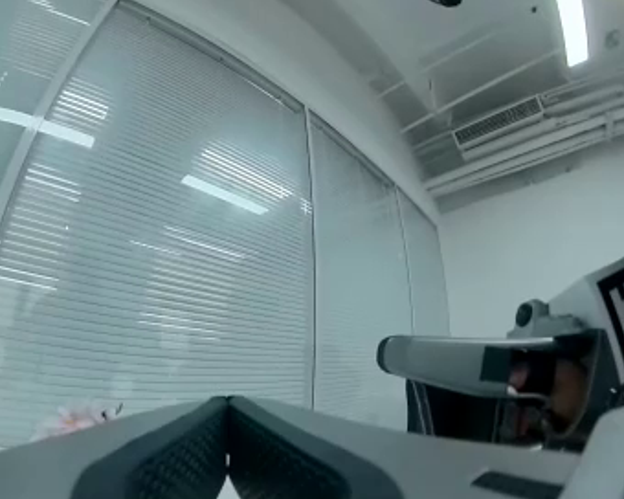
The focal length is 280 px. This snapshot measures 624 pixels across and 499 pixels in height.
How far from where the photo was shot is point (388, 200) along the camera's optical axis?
2000mm

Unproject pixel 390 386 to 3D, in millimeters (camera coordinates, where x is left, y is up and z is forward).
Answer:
(-458, -736, 1481)

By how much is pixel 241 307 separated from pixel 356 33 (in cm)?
234.1

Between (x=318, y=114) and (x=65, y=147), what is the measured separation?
1286mm

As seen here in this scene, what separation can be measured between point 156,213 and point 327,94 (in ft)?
4.725

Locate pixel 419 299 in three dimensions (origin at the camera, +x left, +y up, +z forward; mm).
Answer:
(-781, -352, 2040)

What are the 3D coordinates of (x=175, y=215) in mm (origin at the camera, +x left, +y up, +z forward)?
(393, 105, 737)

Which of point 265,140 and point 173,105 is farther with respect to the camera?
point 265,140

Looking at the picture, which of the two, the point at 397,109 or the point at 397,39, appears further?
the point at 397,109

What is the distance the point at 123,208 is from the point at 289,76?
3.987ft

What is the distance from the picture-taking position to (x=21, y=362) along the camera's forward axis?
0.344 meters

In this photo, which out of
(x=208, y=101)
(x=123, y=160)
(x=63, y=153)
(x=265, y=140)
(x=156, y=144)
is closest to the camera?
(x=63, y=153)

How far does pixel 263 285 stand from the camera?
93.1 cm

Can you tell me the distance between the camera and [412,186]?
2.490 metres

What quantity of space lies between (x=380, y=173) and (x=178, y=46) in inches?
59.81

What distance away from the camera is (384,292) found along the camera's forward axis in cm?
161.2

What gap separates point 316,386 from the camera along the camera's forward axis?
1017 mm

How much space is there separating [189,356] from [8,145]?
2.465 ft

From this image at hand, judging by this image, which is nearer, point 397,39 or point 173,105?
point 173,105

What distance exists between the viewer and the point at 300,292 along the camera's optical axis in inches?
41.83

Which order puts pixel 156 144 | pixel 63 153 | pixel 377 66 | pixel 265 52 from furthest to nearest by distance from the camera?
pixel 377 66 > pixel 265 52 > pixel 156 144 > pixel 63 153

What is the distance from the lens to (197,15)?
0.987 meters

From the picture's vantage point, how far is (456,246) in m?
2.816
